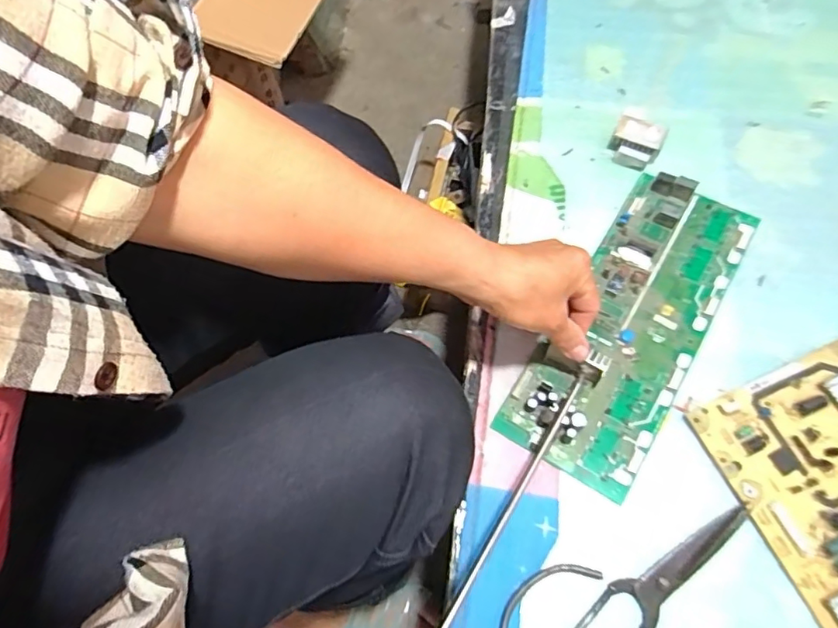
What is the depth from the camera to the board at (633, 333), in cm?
45.9
